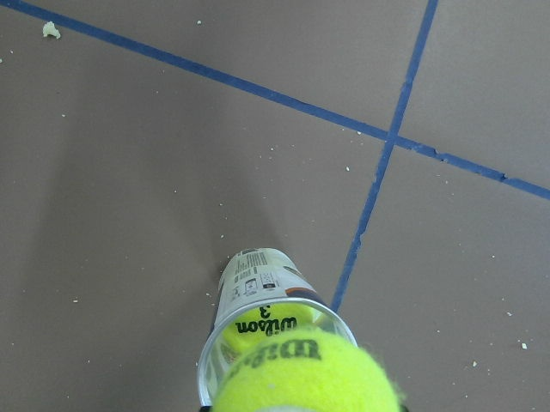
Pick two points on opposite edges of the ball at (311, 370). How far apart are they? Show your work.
Actual size ≈ 5.8 cm
Opposite edges: (229, 370), (383, 370)
Apparent size = 383 - 229 = 154 px
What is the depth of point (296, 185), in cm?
39.7
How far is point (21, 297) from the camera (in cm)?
37.9
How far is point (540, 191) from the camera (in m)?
0.420
